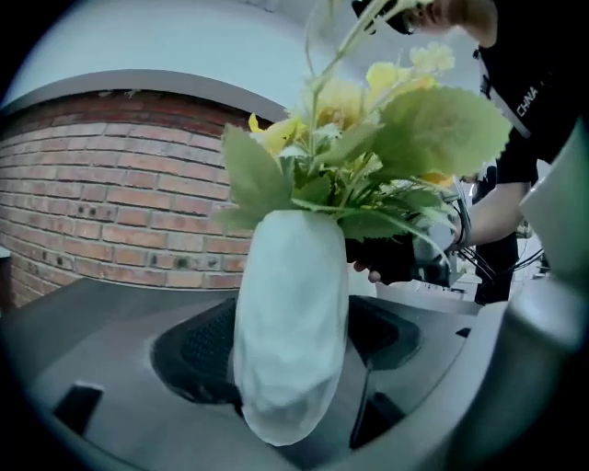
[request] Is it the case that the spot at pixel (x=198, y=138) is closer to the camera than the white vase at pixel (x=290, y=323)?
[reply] no
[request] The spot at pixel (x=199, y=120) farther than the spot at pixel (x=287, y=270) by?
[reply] 307 mm
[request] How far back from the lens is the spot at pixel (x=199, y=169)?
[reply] 388 mm
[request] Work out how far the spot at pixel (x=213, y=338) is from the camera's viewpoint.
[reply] 52 mm
